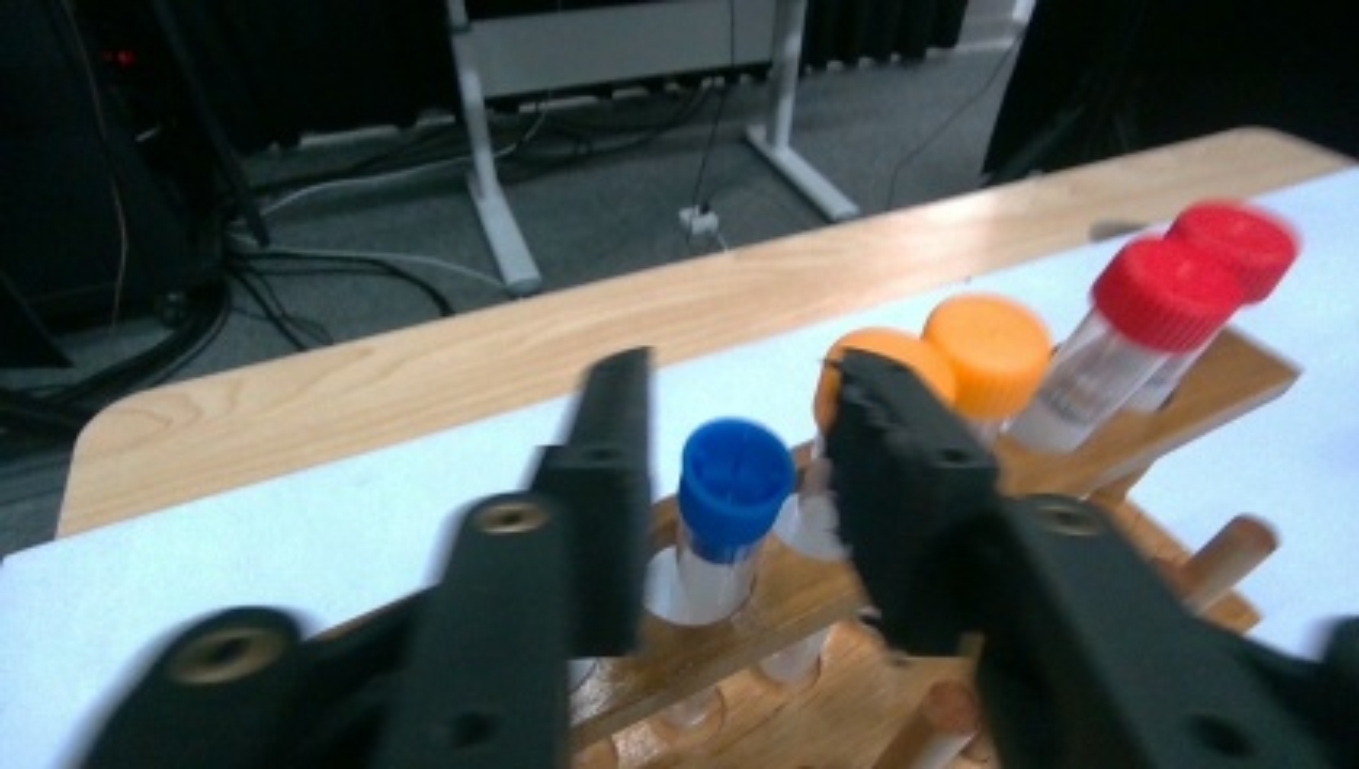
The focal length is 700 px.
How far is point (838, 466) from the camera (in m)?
0.094
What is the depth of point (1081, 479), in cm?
14.7
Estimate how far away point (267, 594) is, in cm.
21.2
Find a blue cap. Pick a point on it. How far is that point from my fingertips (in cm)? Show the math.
Where the fingertips would meet: pixel (743, 425), depth ≈ 11.2 cm
Blue cap: pixel (738, 463), depth ≈ 9.1 cm
Forward = object depth - fingertip depth = 9.1 - 11.2 = -2.1 cm
Right of the fingertips ≈ -0.3 cm
Down from the fingertips ≈ 0.4 cm
Total distance = sqrt(forward^2 + right^2 + down^2) = sqrt((-2.1)^2 + (-0.3)^2 + 0.4^2) = 2.2 cm
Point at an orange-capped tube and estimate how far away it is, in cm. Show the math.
Location: (988, 334)
Edges: (939, 306), (1030, 397)
Size in the image = sqrt((1030 - 939)^2 + (397 - 306)^2) = 129 px
True size ≈ 2.1 cm
Depth = focal length * true size / size in the image = 700 * 2.1 / 129 = 11.4 cm
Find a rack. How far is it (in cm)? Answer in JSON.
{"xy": [822, 722], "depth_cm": 17.3}
